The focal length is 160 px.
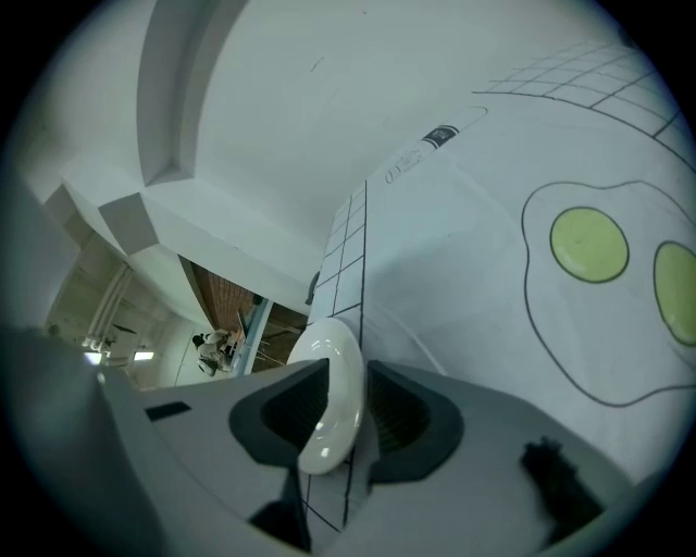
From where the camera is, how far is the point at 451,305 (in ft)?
0.29

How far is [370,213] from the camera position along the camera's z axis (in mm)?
247

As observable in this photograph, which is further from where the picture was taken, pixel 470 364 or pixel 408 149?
pixel 408 149

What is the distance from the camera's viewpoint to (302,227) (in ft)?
2.24

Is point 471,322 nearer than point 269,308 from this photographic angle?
Yes

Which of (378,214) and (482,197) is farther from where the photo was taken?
(378,214)

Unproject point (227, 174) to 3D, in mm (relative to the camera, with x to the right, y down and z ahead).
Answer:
(-462, -394, 485)

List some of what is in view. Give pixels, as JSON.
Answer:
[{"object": "fried-egg drawing", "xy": [593, 245]}]

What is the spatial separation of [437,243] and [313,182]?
52.3cm

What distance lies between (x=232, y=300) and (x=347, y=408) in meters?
2.16

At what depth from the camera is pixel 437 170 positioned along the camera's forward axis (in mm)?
156

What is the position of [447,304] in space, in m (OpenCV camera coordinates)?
(0.060, 0.016, 0.091)

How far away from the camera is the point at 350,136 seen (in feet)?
1.23

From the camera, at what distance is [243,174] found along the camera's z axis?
0.49 m

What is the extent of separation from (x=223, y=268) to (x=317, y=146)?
708mm

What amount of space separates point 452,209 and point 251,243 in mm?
675

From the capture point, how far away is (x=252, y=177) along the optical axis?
1.640 feet

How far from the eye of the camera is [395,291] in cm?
13.3
